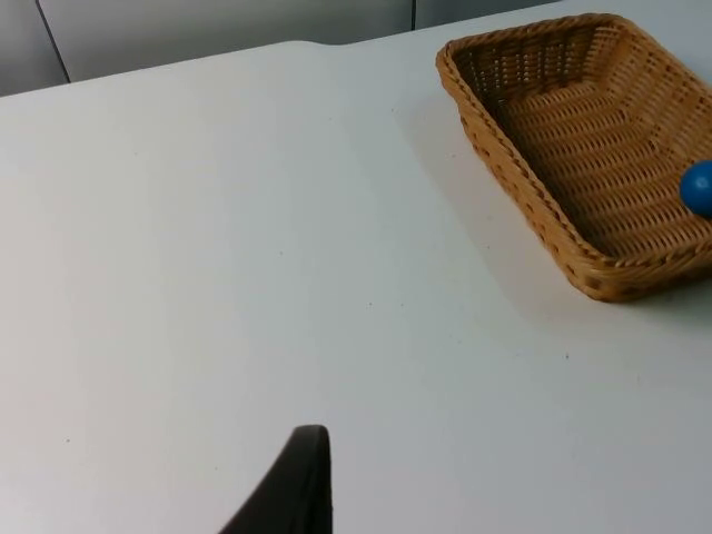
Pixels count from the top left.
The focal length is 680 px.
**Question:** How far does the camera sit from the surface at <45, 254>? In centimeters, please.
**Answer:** 54.7 centimeters

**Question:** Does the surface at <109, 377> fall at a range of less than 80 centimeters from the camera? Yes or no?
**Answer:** yes

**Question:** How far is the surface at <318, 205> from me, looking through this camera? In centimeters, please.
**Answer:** 57.7 centimeters

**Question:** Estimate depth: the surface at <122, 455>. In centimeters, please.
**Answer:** 42.6 centimeters

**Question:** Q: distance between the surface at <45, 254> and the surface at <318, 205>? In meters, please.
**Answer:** 0.221 meters

